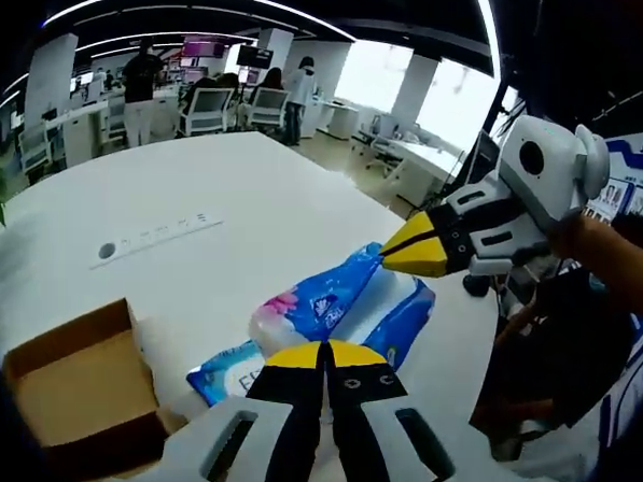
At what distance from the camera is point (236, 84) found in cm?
190.0

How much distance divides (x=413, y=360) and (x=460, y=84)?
16.446 feet

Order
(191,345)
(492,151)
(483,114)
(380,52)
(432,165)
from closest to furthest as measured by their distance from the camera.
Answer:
(191,345), (492,151), (432,165), (483,114), (380,52)

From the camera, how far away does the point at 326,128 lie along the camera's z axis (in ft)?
14.87

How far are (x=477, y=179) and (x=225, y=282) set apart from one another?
0.74 metres

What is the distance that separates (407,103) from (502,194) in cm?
499.9

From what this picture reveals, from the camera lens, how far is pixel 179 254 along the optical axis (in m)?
0.33

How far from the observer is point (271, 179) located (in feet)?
2.01

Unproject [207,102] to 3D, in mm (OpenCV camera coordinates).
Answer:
(-1188, -1426, 1821)

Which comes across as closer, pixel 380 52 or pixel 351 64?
pixel 380 52

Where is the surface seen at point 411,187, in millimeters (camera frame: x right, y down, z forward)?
(1153, -683, 2702)

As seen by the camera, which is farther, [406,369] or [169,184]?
[169,184]

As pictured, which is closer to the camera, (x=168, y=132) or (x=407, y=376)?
(x=407, y=376)

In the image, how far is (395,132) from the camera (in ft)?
12.01

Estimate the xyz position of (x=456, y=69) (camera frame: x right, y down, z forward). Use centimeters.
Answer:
(266.9, -345.5, 297.3)

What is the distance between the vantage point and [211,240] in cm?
37.5

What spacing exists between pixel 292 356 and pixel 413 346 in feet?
0.96

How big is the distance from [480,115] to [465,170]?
4134mm

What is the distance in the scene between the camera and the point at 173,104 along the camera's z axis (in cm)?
196.6

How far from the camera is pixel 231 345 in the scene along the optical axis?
0.809 ft

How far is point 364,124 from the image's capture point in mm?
4344

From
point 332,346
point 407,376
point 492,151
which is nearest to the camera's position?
point 332,346
